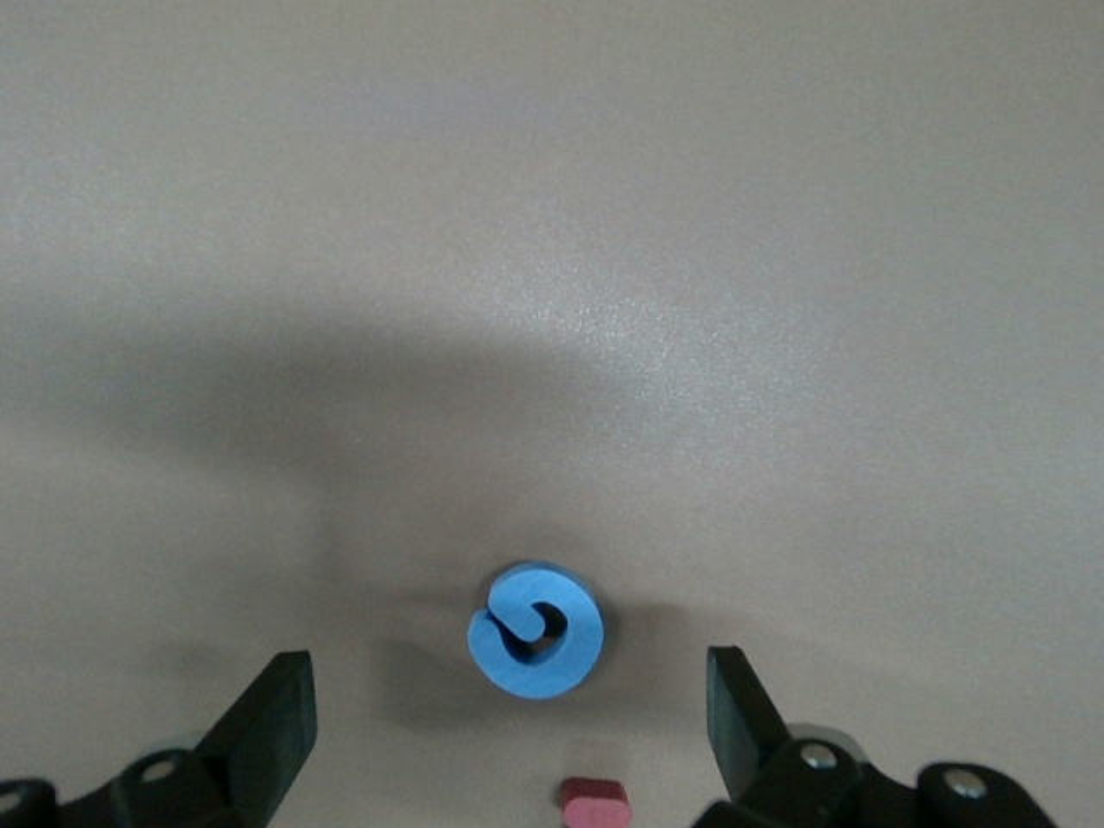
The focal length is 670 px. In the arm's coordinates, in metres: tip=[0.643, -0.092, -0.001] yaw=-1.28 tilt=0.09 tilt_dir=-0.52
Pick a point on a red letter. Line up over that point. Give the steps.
Red letter: at (595, 797)
Going straight down, the gripper lands at: (511, 659)
Offset right in the image ≈ 0.021 m
Offset up in the image ≈ -0.035 m
Image right, in the arm's axes = (cos(yaw), sin(yaw)) = (cos(-1.28), sin(-1.28)) = (0.287, -0.958)
Image up, in the arm's axes = (-sin(yaw), cos(yaw)) = (0.958, 0.287)
Move = offset right · image right + offset up · image up = 0.021 · (0.287, -0.958) + (-0.035) · (0.958, 0.287) = (-0.028, -0.030) m
New position = tip + move = (0.643, -0.092) + (-0.028, -0.030) = (0.615, -0.122) m
Length of the move = √((-0.028)² + (-0.030)²) = 0.041 m
Lined up to begin with (within 0.02 m)? 0.041 ≥ 0.02, so no
